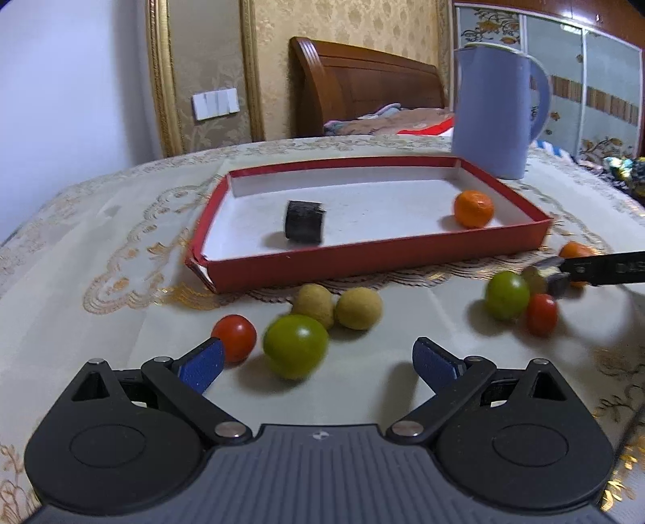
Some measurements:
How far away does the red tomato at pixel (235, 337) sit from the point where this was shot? roughly 15.4 centimetres
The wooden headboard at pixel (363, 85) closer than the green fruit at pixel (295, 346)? no
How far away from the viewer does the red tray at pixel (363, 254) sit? roughly 20.6 centimetres
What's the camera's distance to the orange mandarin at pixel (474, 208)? roughly 25.7 centimetres
